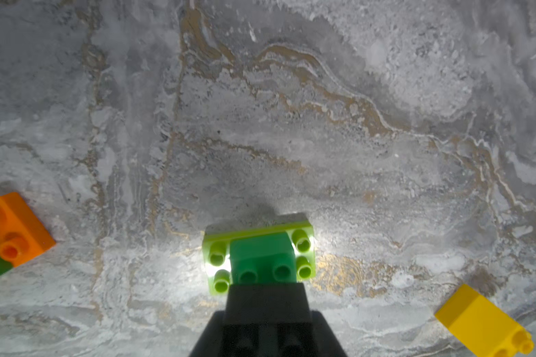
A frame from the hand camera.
Suppose the picture is rotated 360 degrees. Which side of the gripper would the orange brick located at x=3, y=217 then be on, right or left?
Left
If the image were rotated 90 degrees counterclockwise, would the orange brick located at x=3, y=217 be below or above the green brick located at x=257, y=250?
Below
